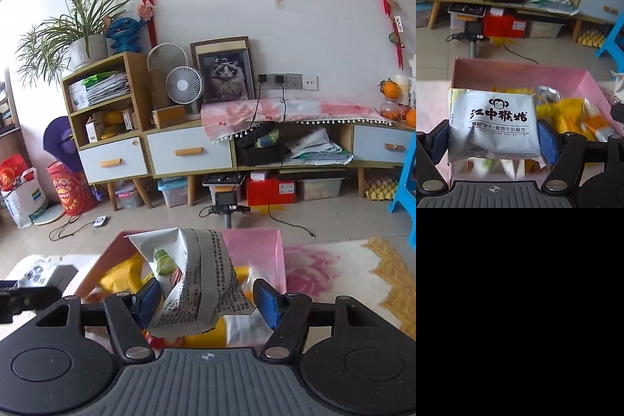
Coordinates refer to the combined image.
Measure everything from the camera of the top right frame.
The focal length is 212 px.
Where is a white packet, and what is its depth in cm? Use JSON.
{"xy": [492, 126], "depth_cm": 13.7}
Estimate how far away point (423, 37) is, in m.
1.017
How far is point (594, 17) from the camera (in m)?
1.145
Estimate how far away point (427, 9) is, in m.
1.015
